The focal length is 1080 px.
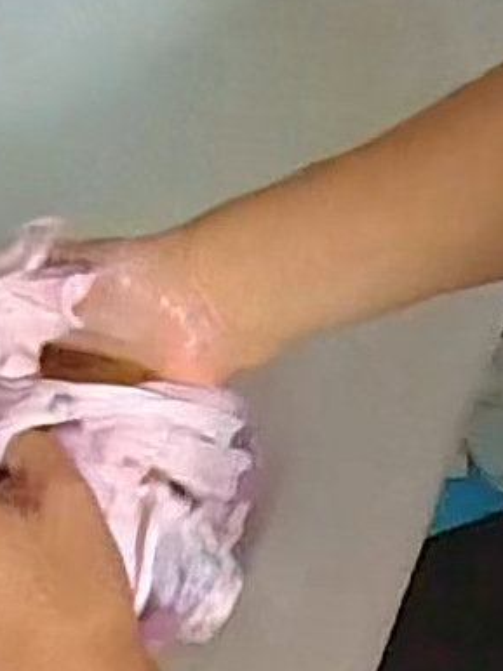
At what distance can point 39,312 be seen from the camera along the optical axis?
40.7 centimetres

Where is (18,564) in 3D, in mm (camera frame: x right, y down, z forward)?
(-75, 73, 353)

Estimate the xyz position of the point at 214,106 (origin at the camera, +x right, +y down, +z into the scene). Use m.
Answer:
(-0.024, -0.151, 0.705)

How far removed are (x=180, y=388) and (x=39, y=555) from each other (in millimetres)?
90

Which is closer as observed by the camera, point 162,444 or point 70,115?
point 162,444

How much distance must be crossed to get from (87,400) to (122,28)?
1.149 feet

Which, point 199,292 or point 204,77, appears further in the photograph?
point 204,77

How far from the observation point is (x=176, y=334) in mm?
417

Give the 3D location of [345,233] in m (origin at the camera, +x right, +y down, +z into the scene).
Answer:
(0.033, -0.037, 0.388)

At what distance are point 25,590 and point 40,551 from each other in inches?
0.52

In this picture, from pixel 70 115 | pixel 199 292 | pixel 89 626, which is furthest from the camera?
pixel 70 115

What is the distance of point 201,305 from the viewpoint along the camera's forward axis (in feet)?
1.334

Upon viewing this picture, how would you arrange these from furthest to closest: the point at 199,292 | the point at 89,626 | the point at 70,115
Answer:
the point at 70,115
the point at 199,292
the point at 89,626

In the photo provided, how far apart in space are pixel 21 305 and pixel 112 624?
12.2 cm

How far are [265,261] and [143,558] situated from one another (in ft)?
0.395

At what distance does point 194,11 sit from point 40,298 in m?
0.342

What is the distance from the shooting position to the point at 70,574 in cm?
35.7

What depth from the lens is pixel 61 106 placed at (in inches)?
26.52

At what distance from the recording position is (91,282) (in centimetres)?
40.2

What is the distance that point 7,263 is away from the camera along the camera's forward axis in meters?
0.405

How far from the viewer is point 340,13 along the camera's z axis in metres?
0.697

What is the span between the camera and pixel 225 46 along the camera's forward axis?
0.695 metres
